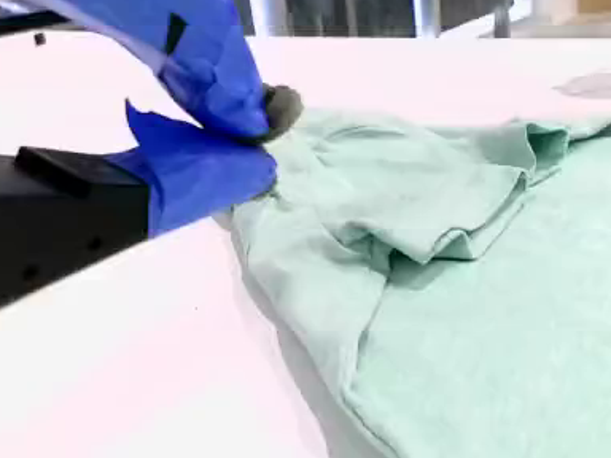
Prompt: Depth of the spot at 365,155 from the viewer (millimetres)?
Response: Somewhere near 252 mm.

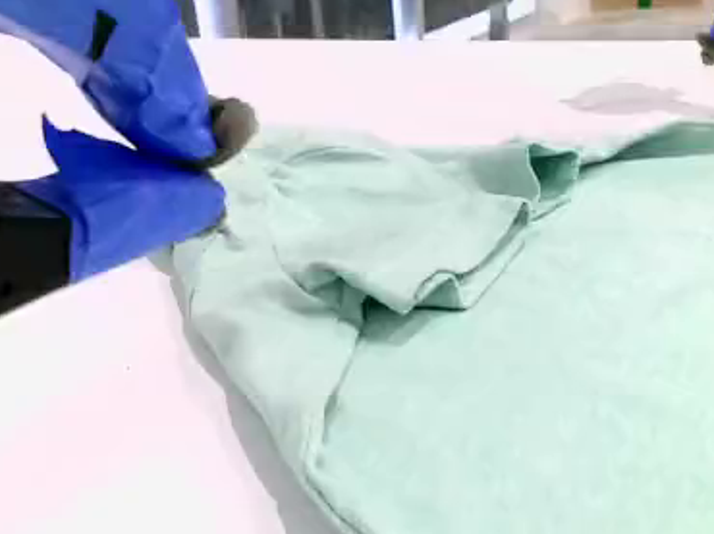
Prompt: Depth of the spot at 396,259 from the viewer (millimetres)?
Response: Somewhere near 201 mm.

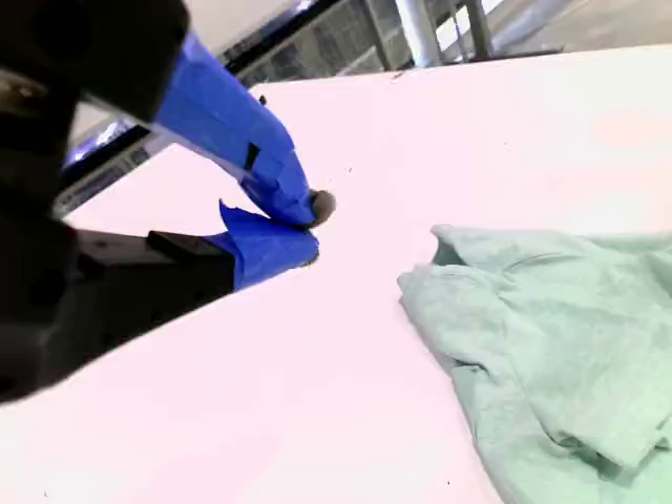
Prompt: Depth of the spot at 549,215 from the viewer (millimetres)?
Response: Somewhere near 257 mm.

